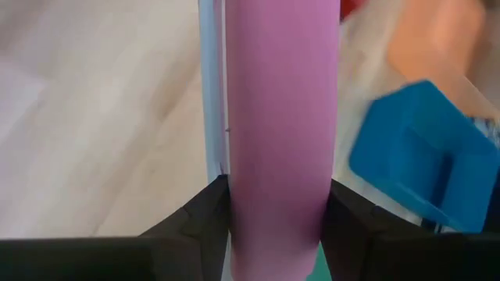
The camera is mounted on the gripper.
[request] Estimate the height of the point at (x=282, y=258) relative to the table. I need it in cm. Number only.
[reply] 17.4
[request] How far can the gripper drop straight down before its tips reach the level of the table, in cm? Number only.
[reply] 15.2
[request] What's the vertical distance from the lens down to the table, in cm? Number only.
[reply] 24.9
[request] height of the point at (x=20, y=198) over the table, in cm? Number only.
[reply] 0.0
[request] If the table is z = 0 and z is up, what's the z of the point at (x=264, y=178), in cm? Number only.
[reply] 18.0
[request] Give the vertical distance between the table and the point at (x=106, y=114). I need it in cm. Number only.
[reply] 0.0
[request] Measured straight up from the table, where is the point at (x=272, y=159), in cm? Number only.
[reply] 18.3
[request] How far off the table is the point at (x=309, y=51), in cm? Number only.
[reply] 19.3
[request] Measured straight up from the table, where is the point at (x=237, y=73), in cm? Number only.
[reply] 18.3
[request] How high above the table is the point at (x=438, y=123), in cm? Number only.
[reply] 3.7
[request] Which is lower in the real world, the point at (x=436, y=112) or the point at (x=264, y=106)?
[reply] point at (x=436, y=112)
